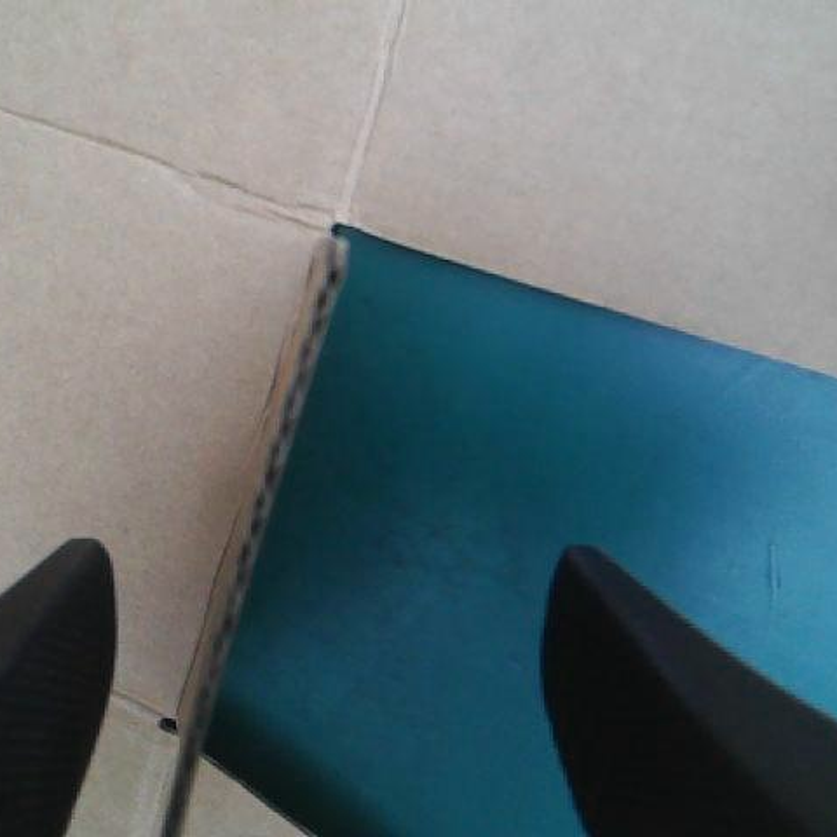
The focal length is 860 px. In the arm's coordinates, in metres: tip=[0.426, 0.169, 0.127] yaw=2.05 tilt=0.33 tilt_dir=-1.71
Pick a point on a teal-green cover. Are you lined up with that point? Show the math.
Teal-green cover: pixel (496, 452)
Going straight down, the gripper lands at: (384, 515)
Gap right in the picture ≈ 0.019 m
Gap up in the picture ≈ 0.014 m
Picture right, in the arm's axes = (cos(yaw), sin(yaw)) = (cos(2.05), sin(2.05)) = (-0.461, 0.887)
Picture up, in the arm's axes = (-sin(yaw), cos(yaw)) = (-0.887, -0.461)
Move = gap right × picture right + gap up × picture up = 0.019 × (-0.461, 0.887) + 0.014 × (-0.887, -0.461) = (-0.021, 0.010) m
New position = tip + move = (0.426, 0.169) + (-0.021, 0.010) = (0.405, 0.179) m
Length of the move = √((-0.021)² + 0.010²) = 0.023 m
Lined up (within 0.02 m)? 0.023 ≥ 0.02, so no
